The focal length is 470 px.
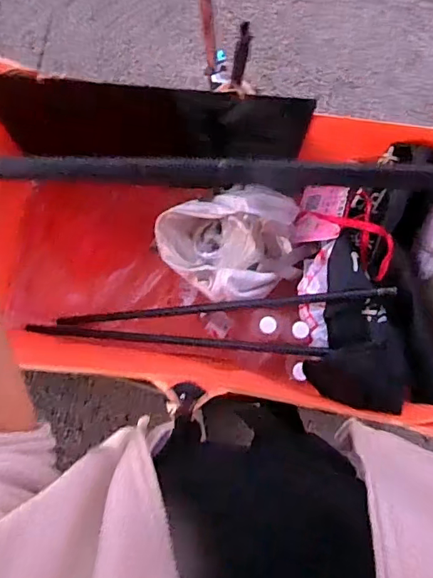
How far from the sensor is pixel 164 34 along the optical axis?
149.5 cm

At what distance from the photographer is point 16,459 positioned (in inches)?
14.46

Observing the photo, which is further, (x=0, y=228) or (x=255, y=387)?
(x=0, y=228)

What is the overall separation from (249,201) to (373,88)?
79.7cm

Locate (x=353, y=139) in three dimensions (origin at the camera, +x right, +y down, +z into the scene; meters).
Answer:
(0.281, -0.306, 0.933)

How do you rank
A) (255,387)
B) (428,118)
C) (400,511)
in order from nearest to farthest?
(400,511)
(255,387)
(428,118)

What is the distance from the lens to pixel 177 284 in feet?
3.792

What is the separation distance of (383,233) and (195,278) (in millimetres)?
385

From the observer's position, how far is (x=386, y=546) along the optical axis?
0.917ft

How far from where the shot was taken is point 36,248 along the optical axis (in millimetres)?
1169

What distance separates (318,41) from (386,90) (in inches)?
10.68

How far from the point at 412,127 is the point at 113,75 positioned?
3.223 feet

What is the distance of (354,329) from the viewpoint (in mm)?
901

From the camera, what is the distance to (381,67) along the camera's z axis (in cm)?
145.3

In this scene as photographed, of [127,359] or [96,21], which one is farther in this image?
[96,21]

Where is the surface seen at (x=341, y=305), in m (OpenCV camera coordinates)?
(0.243, 0.029, 0.918)

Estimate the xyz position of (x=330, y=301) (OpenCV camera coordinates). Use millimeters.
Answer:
(225, 22, 928)

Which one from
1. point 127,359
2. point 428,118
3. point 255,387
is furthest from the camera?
point 428,118

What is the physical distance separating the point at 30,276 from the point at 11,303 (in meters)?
0.078

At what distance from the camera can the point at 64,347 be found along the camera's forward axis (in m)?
1.150

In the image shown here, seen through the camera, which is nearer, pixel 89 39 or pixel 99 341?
pixel 99 341

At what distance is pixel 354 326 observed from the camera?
35.52 inches

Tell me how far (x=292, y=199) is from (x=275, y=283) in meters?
0.200
